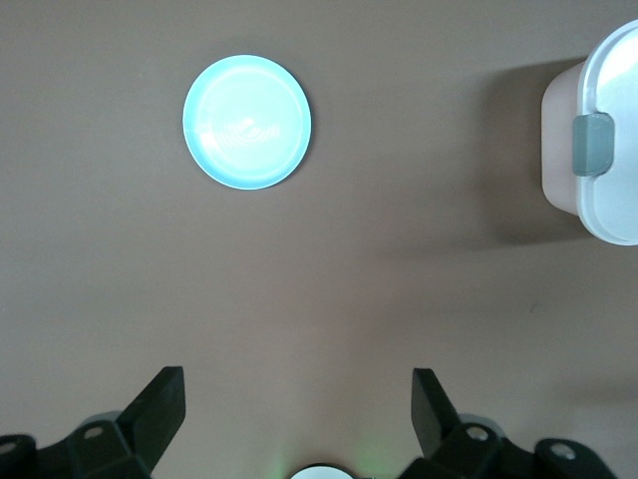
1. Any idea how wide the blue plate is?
about 183 mm
